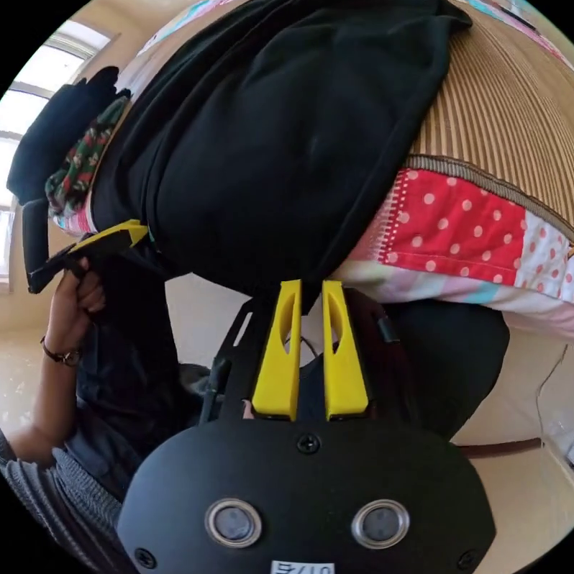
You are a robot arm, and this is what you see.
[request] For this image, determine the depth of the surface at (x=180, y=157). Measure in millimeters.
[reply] approximately 155 mm
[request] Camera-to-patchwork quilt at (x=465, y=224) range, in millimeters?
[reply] approximately 90 mm
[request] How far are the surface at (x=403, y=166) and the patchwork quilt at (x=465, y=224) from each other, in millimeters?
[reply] approximately 54 mm
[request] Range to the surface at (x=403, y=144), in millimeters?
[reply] approximately 94 mm
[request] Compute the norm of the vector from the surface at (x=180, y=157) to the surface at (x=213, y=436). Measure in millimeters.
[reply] approximately 212 mm
